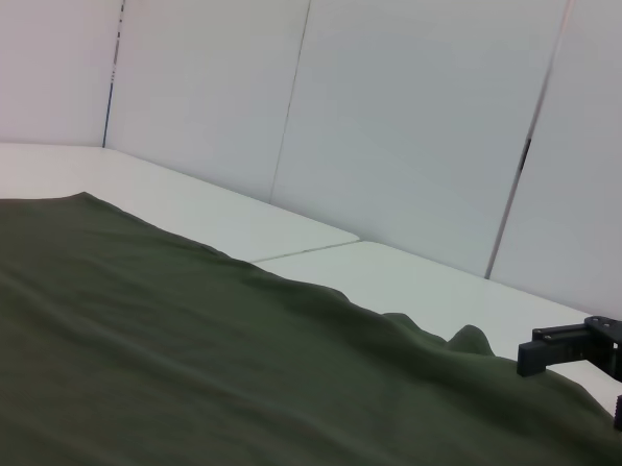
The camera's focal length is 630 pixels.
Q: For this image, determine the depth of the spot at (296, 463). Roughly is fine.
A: Close to 35 cm.
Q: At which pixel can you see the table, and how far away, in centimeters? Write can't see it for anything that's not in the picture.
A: (402, 276), 77 cm
